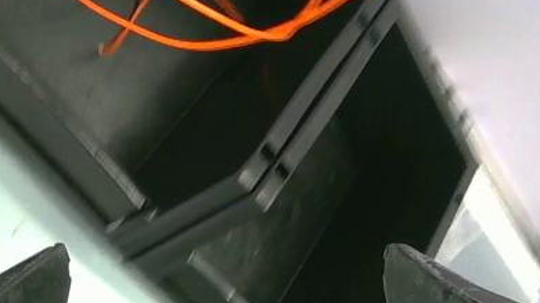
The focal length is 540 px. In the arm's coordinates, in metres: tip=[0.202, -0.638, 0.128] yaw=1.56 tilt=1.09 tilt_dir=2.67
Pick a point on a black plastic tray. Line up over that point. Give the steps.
Black plastic tray: pixel (371, 175)
Going straight down, the gripper lands at: (59, 239)
Gap right in the image ≈ 0.206 m
Gap up in the image ≈ 0.034 m
Image right, in the arm's axes = (cos(yaw), sin(yaw)) = (cos(1.56), sin(1.56)) = (0.011, 1.000)
Image up, in the arm's axes = (-sin(yaw), cos(yaw)) = (-1.000, 0.011)
Move = gap right · image right + gap up · image up = 0.206 · (0.011, 1.000) + 0.034 · (-1.000, 0.011) = (-0.032, 0.206) m
Goal = tip + move = (0.202, -0.638) + (-0.032, 0.206) = (0.170, -0.432) m
Length of the move = √((-0.032)² + 0.206²) = 0.208 m
Lined up to begin with (within 0.02 m)? 0.208 ≥ 0.02, so no
